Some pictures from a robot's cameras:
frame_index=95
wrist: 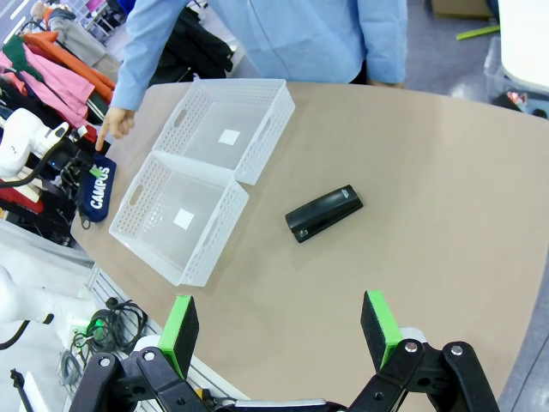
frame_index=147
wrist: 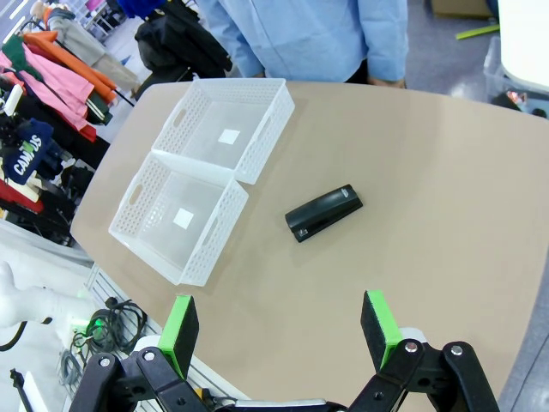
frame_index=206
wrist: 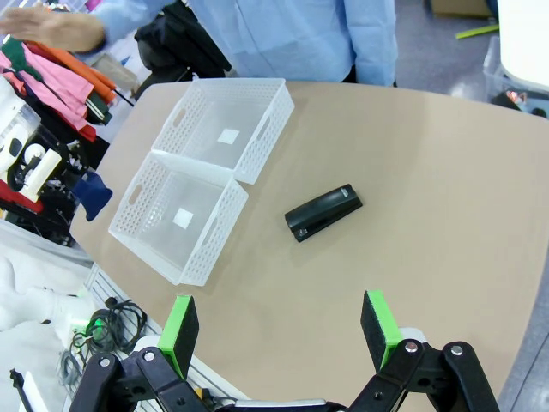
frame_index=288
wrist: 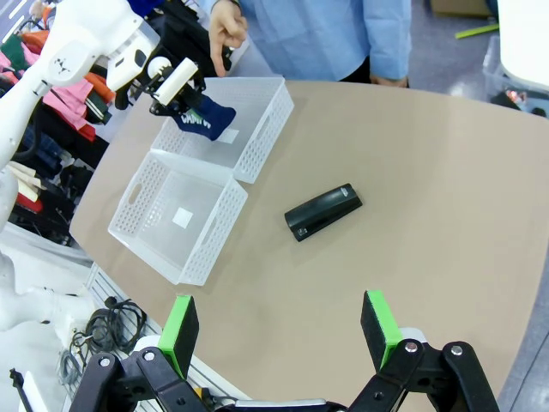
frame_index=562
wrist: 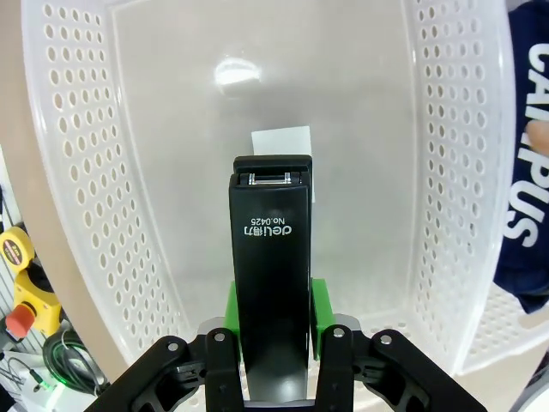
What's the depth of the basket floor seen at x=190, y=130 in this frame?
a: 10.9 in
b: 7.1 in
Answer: b
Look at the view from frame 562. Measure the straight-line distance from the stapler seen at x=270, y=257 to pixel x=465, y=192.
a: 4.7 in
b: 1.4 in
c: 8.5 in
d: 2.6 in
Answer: a
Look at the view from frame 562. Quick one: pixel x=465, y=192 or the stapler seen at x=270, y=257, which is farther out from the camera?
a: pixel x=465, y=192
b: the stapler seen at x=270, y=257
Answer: a
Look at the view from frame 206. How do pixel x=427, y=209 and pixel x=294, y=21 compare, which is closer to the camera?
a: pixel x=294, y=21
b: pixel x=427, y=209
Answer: b
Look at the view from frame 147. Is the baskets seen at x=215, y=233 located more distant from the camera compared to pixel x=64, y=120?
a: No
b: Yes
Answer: a
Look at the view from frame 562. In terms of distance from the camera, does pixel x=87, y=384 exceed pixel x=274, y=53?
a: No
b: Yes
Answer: b
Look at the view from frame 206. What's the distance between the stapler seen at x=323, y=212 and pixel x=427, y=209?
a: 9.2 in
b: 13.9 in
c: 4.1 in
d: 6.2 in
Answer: d
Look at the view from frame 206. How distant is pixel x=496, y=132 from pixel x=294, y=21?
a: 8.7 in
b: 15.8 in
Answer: b
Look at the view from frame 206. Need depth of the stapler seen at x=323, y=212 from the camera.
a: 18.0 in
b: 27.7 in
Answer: a
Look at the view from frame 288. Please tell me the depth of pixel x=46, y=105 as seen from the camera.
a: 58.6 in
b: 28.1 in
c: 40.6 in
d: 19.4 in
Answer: a
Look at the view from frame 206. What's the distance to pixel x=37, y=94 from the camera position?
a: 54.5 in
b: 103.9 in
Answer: a
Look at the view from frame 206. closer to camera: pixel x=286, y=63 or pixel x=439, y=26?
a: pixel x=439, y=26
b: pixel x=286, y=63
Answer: b
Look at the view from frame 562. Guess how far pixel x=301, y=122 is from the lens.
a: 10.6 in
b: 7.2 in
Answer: b
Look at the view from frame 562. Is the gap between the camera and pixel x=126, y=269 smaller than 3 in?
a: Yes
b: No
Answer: b
